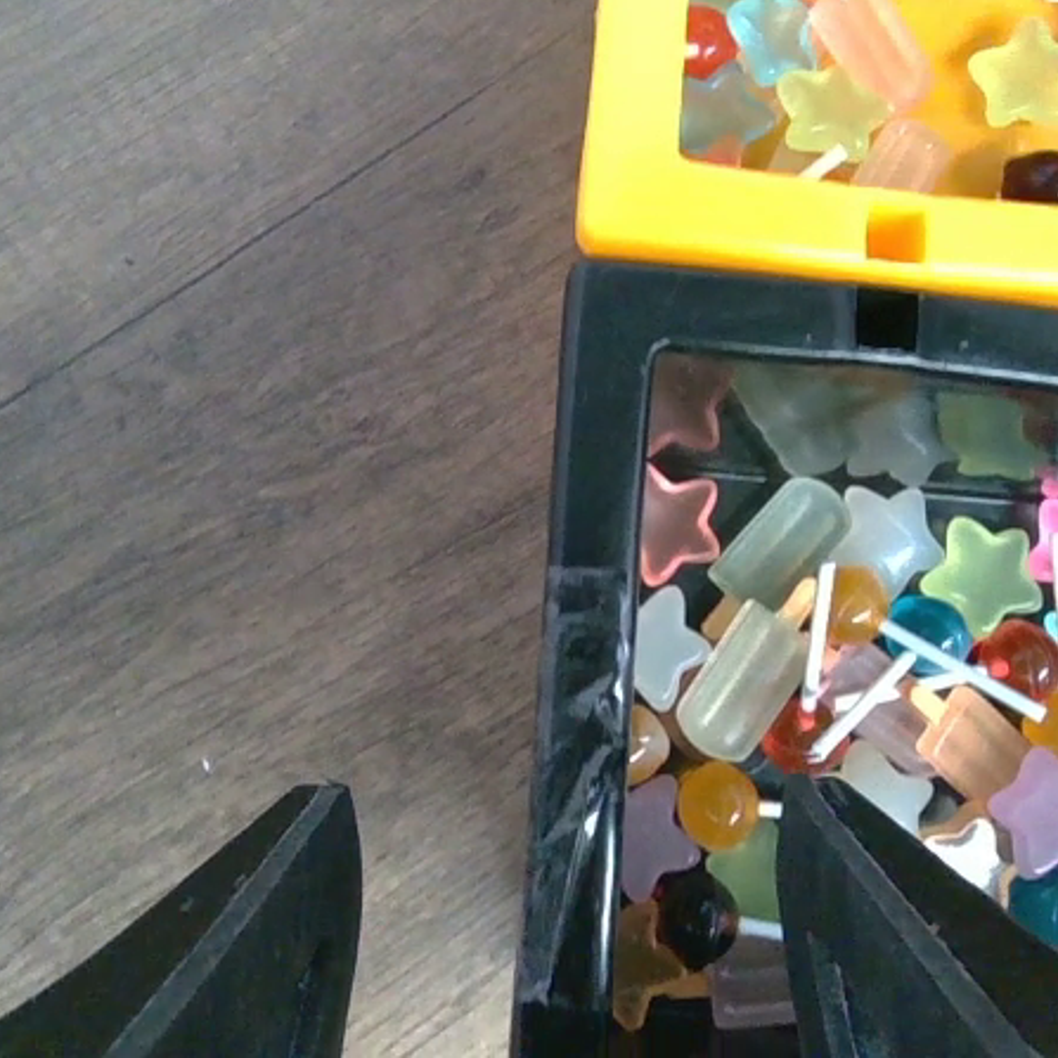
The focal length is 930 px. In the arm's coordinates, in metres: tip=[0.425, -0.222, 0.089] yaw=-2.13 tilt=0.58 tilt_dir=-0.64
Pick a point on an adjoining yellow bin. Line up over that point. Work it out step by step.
Adjoining yellow bin: at (663, 207)
Spot straight below the gripper: (571, 835)
Offset right in the picture ≈ 0.011 m
Offset up in the picture ≈ 0.066 m
Picture right, in the arm's axes = (cos(yaw), sin(yaw)) = (cos(-2.13), sin(-2.13)) = (-0.531, -0.848)
Picture up, in the arm's axes = (-sin(yaw), cos(yaw)) = (0.848, -0.531)
Move = offset right * picture right + offset up * picture up = 0.011 * (-0.531, -0.848) + 0.066 * (0.848, -0.531) = (0.050, -0.044) m
Goal = tip + move = (0.425, -0.222) + (0.050, -0.044) = (0.475, -0.266) m
Length of the move = sqrt(0.050^2 + (-0.044)^2) = 0.067 m
Lined up before moving (within 0.02 m)? 0.067 >= 0.02, so no
